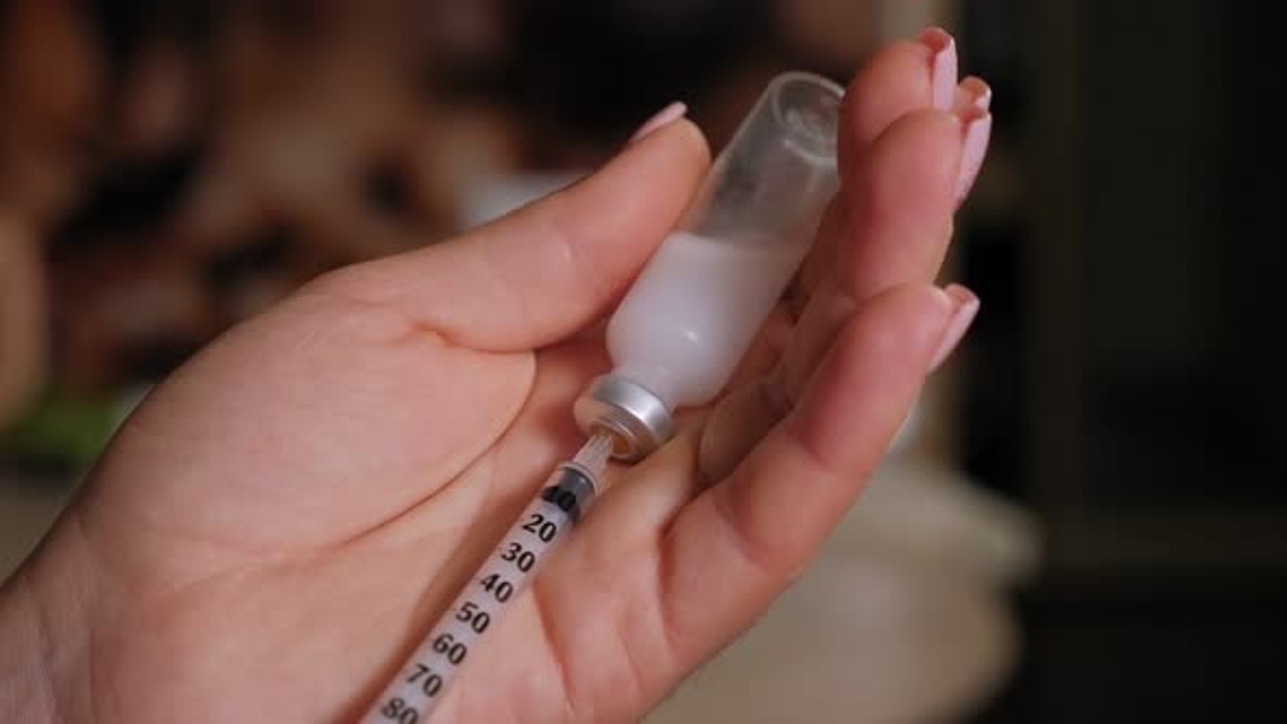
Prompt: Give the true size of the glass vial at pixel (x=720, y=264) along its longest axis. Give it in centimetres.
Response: 5.5 cm

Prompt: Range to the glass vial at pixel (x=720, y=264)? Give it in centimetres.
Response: 27.1 cm

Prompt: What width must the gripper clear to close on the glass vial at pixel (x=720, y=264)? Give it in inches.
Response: 0.6 in

